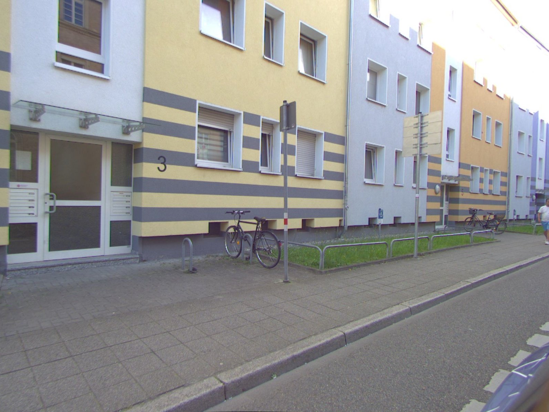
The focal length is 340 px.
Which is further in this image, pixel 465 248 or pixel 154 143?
pixel 465 248

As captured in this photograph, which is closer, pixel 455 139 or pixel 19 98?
pixel 19 98

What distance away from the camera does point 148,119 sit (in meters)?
6.37

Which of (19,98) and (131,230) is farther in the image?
(131,230)

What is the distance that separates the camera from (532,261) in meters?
9.42

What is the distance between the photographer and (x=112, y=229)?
252 inches

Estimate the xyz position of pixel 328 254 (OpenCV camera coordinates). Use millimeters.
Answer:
(1136, 991, 7386)

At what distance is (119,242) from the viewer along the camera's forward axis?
6.49m

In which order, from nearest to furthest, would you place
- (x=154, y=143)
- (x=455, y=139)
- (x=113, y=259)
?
(x=113, y=259), (x=154, y=143), (x=455, y=139)

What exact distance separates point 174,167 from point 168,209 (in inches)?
32.8

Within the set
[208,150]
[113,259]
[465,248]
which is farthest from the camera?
[465,248]

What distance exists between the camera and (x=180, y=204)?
693cm

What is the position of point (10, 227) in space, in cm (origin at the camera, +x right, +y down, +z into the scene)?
(-427, 33, 521)

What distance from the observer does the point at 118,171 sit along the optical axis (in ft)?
21.1

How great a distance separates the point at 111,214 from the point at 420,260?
6924mm

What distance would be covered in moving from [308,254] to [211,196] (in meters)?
2.44

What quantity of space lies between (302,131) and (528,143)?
2100 cm

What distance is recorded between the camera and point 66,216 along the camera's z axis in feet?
18.7

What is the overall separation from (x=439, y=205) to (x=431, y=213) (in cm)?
81

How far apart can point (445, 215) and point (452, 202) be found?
861 millimetres

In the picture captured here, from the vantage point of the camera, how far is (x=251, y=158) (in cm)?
829

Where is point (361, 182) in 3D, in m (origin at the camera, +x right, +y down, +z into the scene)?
(2.91, -0.78, 11.76)

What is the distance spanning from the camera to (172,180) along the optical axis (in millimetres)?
6785
